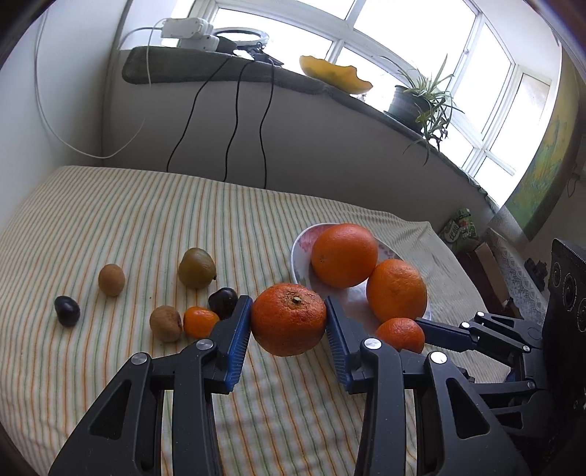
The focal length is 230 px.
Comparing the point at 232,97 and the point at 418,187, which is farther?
the point at 418,187

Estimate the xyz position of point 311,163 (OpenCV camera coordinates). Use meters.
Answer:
(0.054, -0.187, 0.509)

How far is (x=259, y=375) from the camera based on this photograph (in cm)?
14.4

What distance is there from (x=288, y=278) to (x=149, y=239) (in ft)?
0.49

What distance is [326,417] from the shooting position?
0.13 metres

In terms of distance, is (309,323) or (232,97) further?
(232,97)

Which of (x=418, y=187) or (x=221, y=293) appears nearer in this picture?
(x=221, y=293)

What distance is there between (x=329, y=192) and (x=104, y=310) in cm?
55.2

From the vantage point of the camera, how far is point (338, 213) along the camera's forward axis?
0.37 m

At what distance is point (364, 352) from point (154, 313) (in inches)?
5.36

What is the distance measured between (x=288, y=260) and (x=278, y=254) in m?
0.01

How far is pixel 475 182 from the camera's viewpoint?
0.66 m

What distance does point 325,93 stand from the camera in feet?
1.29

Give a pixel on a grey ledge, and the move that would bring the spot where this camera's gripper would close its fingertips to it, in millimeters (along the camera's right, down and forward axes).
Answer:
(183,68), offset (-199, -365, 165)

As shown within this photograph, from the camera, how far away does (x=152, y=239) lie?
0.20m

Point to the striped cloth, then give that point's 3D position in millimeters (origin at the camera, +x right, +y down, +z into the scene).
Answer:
(128, 219), at (-178, -26, 203)

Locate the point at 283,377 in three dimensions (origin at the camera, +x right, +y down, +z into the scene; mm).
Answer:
(-4, 102, 149)

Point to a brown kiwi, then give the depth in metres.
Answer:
[166, 322], 0.131 metres

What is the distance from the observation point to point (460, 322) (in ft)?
0.90

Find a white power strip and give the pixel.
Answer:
(186, 29)

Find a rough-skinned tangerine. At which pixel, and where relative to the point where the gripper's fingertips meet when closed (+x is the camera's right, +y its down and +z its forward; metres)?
[289,323], offset (0.001, 0.001, -0.036)

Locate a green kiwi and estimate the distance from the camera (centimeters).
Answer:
(196, 268), 17.1 centimeters

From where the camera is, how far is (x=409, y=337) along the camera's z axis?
12.1 centimetres
